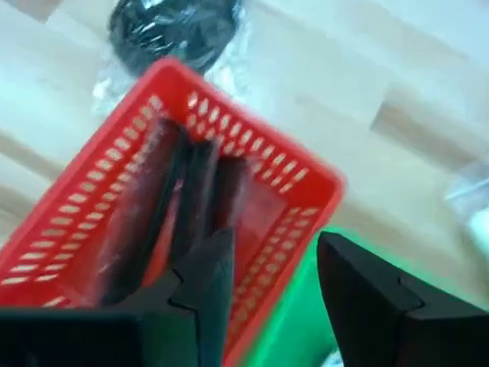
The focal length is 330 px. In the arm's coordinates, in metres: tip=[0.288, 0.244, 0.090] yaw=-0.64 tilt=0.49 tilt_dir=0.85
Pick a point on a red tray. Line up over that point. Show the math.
Red tray: at (224, 204)
Spot straight below the gripper: (255, 234)
Error right in the picture ≈ -0.019 m
Error up in the picture ≈ 0.017 m
Picture right, in the arm's axes = (cos(yaw), sin(yaw)) = (cos(-0.64), sin(-0.64)) = (0.802, -0.597)
Picture up, in the arm's axes = (-sin(yaw), cos(yaw)) = (0.597, 0.802)
Move = error right * picture right + error up * picture up = -0.019 * (0.802, -0.597) + 0.017 * (0.597, 0.802) = (-0.005, 0.025) m
Target = tip + move = (0.288, 0.244) + (-0.005, 0.025) = (0.283, 0.269) m
Distance to move = sqrt((-0.005)^2 + 0.025^2) = 0.025 m
Lined up before the move (within 0.02 m)? 0.025 >= 0.02, so no
